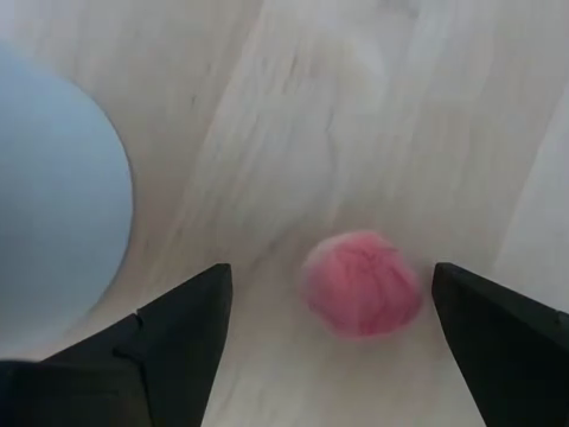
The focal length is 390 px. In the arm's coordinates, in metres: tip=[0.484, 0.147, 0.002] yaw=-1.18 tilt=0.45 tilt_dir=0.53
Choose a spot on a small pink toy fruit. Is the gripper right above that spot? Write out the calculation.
Small pink toy fruit: pixel (362, 282)
Where the gripper would land: (337, 283)
Offset right in the image ~ 0.008 m
Offset up in the image ~ 0.000 m
Image right, in the arm's axes = (cos(yaw), sin(yaw)) = (cos(-1.18), sin(-1.18)) = (0.381, -0.925)
Image up, in the arm's axes = (-sin(yaw), cos(yaw)) = (0.925, 0.381)
Move = offset right * image right + offset up * image up = 0.008 * (0.381, -0.925) + 0.000 * (0.925, 0.381) = (0.003, -0.007) m
Goal = tip + move = (0.484, 0.147) + (0.003, -0.007) = (0.487, 0.140) m
Distance to move = sqrt(0.003**2 + (-0.007)**2) = 0.008 m
Lined up (within 0.02 m)? 0.008 < 0.02, so yes
